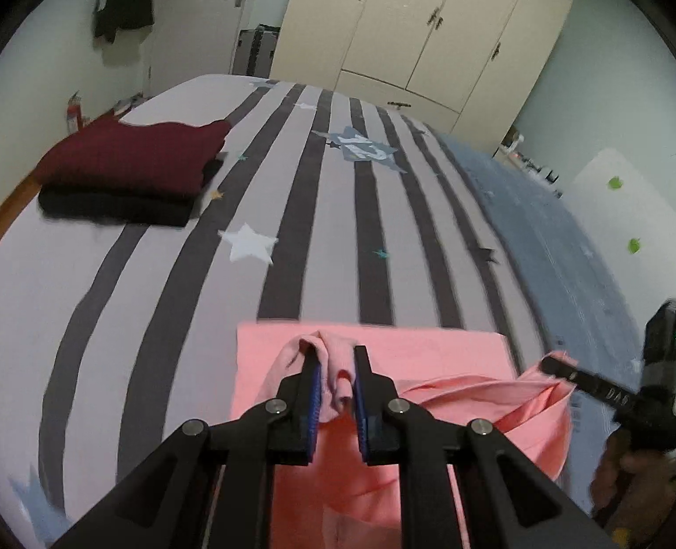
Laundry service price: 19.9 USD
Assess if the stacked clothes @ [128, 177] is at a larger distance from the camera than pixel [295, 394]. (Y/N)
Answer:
Y
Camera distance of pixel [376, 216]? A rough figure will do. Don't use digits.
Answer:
Thirty-nine centimetres
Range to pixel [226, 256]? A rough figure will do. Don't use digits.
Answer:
Twenty-seven centimetres
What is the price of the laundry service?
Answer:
The laundry service costs 19.9 USD.
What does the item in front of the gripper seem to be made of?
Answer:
It seems to be made of soft fabric.
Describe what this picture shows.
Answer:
A robot gripper holds a pink cloth over a bed with a striped, star-patterned cover, with folded dark clothes at the left and cream cabinets in the background.
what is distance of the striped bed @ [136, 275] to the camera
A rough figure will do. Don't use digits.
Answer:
Twenty-two centimetres
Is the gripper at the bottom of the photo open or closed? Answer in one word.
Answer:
Closed
